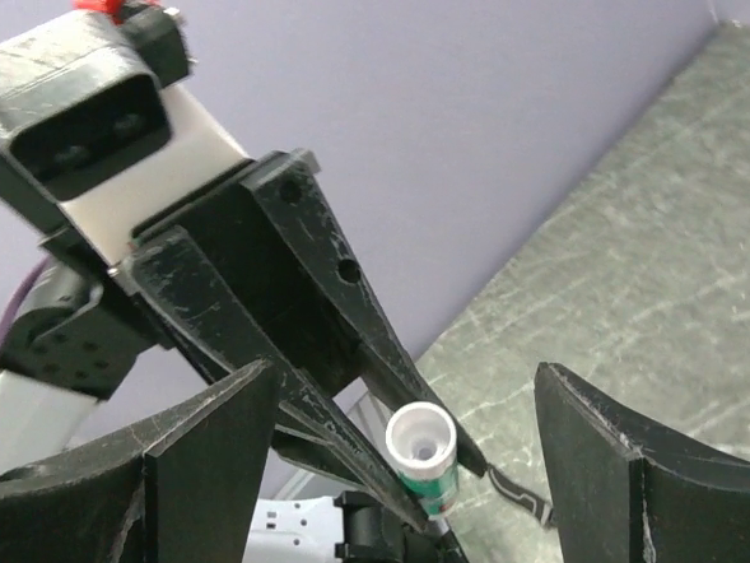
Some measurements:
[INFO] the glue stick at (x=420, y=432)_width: 2.0cm
